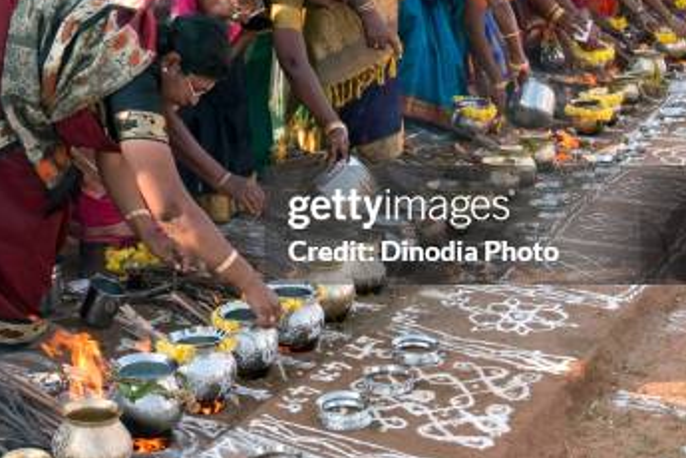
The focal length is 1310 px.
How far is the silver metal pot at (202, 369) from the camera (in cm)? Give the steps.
Edge pixels: (189, 326), (220, 402)
True size: about 22.6 cm
Size in pixels = sqrt((220 - 189)^2 + (402 - 326)^2) = 82 px
Depth = focal length * true size / size in pixels = 1310 * 22.6 / 82 = 361.0 cm
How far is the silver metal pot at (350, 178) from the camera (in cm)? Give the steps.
Edge pixels: (316, 184), (376, 184)
True size: about 24.2 cm
Size in pixels = 376 - 316 = 60 px
Depth = focal length * true size / size in pixels = 1310 * 24.2 / 60 = 528.4 cm
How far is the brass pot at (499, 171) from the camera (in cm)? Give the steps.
Edge pixels: (483, 170), (525, 170)
True size: about 19.4 cm
Size in pixels = 525 - 483 = 42 px
Depth = focal length * true size / size in pixels = 1310 * 19.4 / 42 = 605.1 cm
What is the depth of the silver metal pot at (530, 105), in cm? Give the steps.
Edge pixels: (532, 75), (532, 128)
True size: about 27.7 cm
Size in pixels = 128 - 75 = 53 px
Depth = focal length * true size / size in pixels = 1310 * 27.7 / 53 = 684.7 cm
